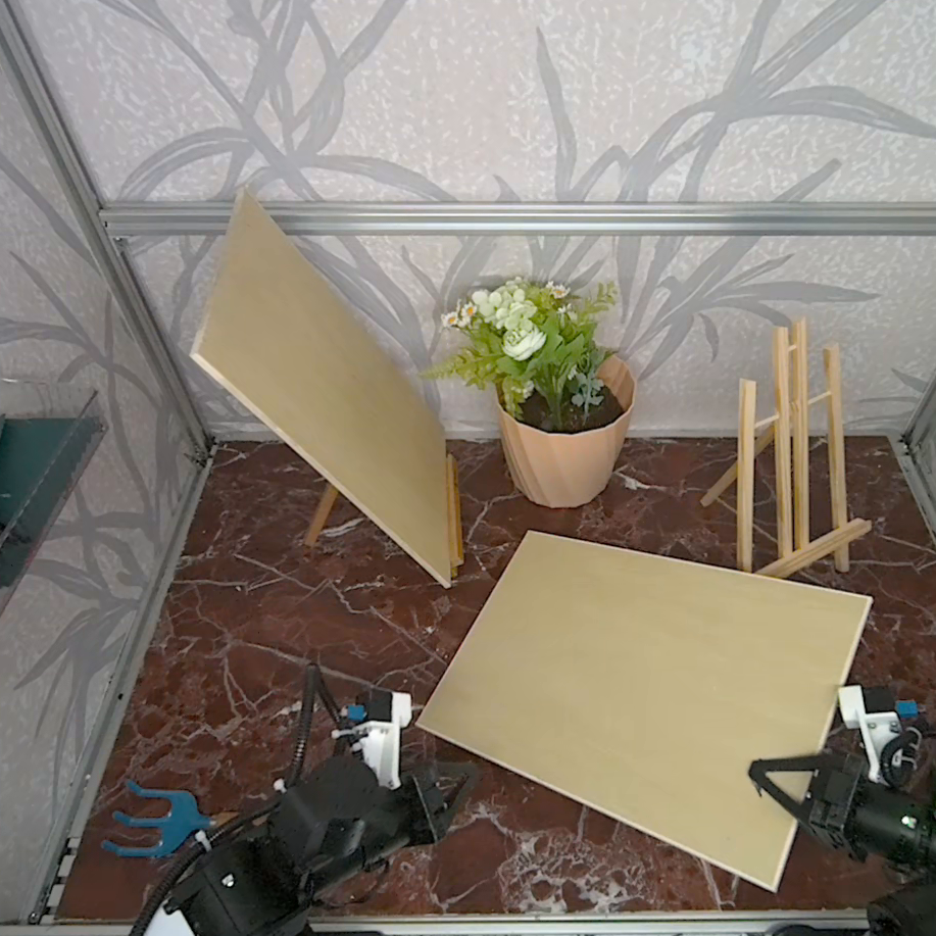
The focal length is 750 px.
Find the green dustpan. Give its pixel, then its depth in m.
(13, 491), 0.726 m
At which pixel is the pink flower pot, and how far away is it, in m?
(549, 469), 1.040 m
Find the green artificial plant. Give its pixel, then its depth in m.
(543, 345), 0.933 m
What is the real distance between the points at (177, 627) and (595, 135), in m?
0.829
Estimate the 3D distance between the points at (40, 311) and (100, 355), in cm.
12.6
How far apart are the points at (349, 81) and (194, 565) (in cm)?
67.1
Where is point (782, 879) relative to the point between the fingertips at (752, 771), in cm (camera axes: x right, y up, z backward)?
0.8, -7.2, 5.8
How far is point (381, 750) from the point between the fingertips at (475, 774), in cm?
11.2
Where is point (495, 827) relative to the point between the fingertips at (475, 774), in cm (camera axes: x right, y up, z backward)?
1.8, -8.7, -7.5
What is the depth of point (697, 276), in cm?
105.4
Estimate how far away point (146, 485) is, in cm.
112.5
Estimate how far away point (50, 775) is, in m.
0.895
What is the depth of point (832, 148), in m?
0.920
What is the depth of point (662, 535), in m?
1.111
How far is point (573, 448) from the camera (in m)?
1.000
